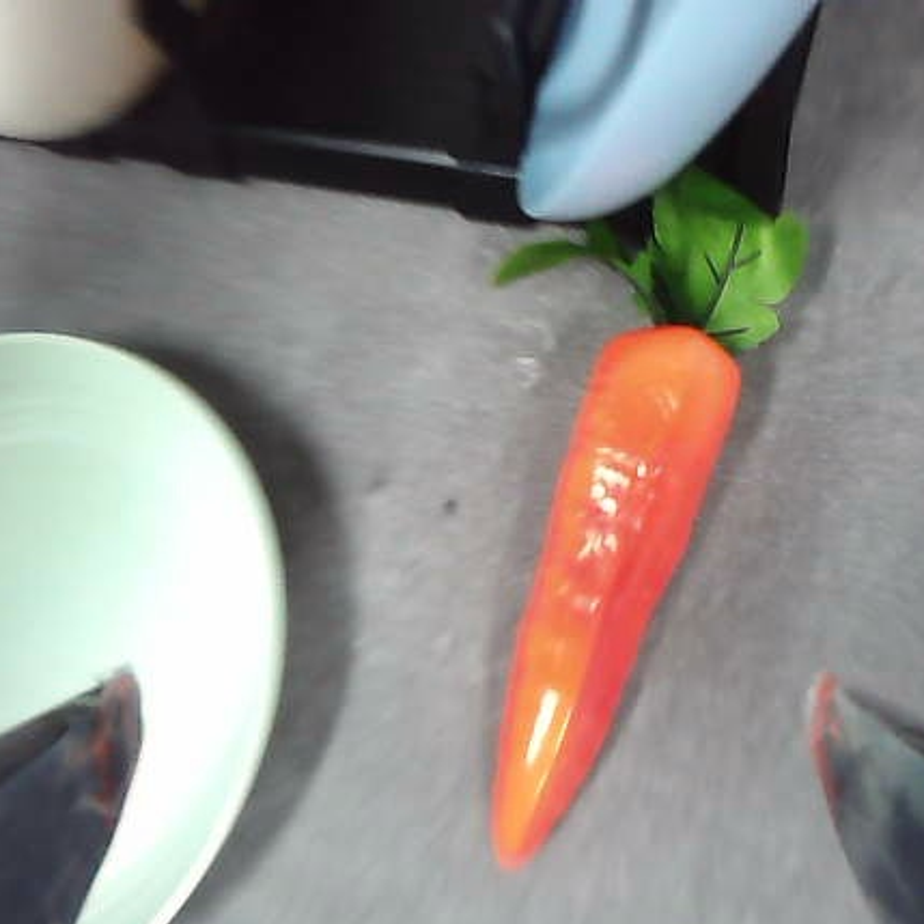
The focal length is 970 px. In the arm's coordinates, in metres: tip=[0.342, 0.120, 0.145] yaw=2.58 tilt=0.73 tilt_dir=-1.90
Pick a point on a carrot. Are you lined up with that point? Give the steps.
Carrot: at (617, 550)
Spot straight below the gripper: (569, 767)
Error right in the picture ≈ 0.015 m
Error up in the picture ≈ 0.052 m
Picture right, in the arm's axes = (cos(yaw), sin(yaw)) = (cos(2.58), sin(2.58)) = (-0.846, 0.533)
Picture up, in the arm's axes = (-sin(yaw), cos(yaw)) = (-0.533, -0.846)
Move = error right × picture right + error up × picture up = 0.015 × (-0.846, 0.533) + 0.052 × (-0.533, -0.846) = (-0.040, -0.036) m
New position = tip + move = (0.342, 0.120) + (-0.040, -0.036) = (0.302, 0.084) m
Distance to move = √((-0.040)² + (-0.036)²) = 0.054 m
Lined up (within 0.02 m)? 0.054 ≥ 0.02, so no
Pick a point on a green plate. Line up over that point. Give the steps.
Green plate: at (16, 625)
Spot straight below the gripper: (569, 767)
Error right in the picture ≈ -0.171 m
Error up in the picture ≈ 0.044 m
Picture right, in the arm's axes = (cos(yaw), sin(yaw)) = (cos(2.58), sin(2.58)) = (-0.846, 0.533)
Picture up, in the arm's axes = (-sin(yaw), cos(yaw)) = (-0.533, -0.846)
Move = error right × picture right + error up × picture up = -0.171 × (-0.846, 0.533) + 0.044 × (-0.533, -0.846) = (0.121, -0.128) m
New position = tip + move = (0.342, 0.120) + (0.121, -0.128) = (0.463, -0.008) m
Distance to move = √(0.121² + (-0.128)²) = 0.176 m
Lined up already (within 0.02 m)? 0.176 ≥ 0.02, so no
